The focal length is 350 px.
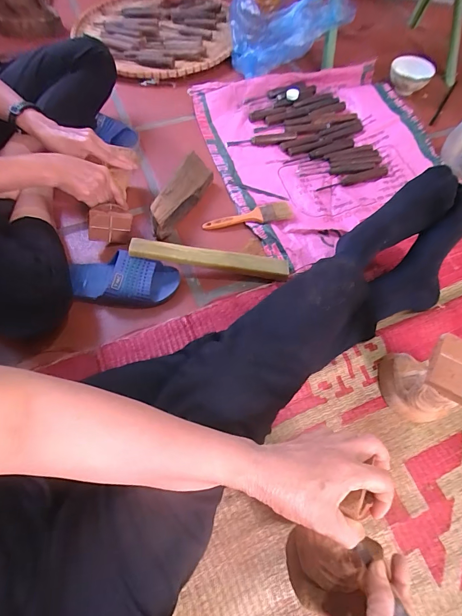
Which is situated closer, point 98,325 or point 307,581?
point 307,581

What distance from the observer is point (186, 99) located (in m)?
0.890

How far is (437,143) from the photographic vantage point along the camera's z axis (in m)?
0.785

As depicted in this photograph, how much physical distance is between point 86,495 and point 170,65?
980mm

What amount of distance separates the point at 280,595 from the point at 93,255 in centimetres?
60.8

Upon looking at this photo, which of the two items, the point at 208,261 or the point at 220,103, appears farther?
the point at 220,103

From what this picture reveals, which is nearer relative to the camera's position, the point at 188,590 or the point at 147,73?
the point at 188,590

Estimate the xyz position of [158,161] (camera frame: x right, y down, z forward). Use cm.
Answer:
(-19.2, -38.8, 93.0)

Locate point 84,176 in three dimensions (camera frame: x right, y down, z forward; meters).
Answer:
(-0.243, -0.218, 0.585)

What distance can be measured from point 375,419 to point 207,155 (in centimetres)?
63.7

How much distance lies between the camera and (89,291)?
2.009 feet

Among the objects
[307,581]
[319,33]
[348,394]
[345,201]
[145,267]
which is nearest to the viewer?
[307,581]

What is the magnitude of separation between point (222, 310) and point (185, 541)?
0.365m

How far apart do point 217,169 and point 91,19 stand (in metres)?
0.596

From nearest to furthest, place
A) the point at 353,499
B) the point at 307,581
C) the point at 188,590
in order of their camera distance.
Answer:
the point at 353,499 < the point at 307,581 < the point at 188,590

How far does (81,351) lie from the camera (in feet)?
1.919

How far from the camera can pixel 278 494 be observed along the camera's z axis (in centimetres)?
29.3

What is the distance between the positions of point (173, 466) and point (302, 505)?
112 mm

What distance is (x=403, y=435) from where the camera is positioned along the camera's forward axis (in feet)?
1.706

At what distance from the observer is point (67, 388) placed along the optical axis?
0.296m

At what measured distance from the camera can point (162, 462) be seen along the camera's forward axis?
0.292 metres

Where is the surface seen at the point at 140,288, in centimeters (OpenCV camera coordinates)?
(-15.3, -3.3, 59.7)

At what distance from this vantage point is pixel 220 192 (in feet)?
2.439
